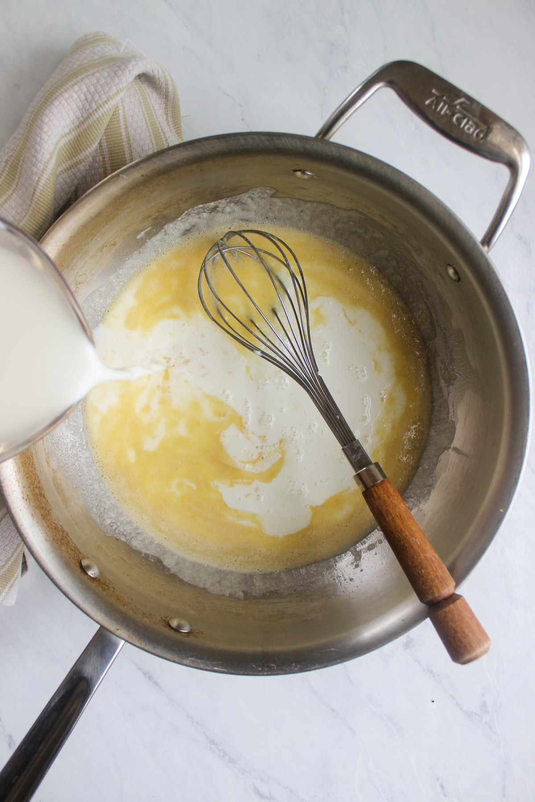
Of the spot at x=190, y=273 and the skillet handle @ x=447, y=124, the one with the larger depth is the spot at x=190, y=273.
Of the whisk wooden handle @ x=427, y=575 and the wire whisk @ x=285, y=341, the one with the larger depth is the wire whisk.
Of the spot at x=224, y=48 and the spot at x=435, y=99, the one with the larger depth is the spot at x=224, y=48.
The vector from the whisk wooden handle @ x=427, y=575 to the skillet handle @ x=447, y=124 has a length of 21 centimeters.
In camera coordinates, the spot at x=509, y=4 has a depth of 37 centimeters.
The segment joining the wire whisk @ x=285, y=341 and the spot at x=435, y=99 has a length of 16 centimeters.
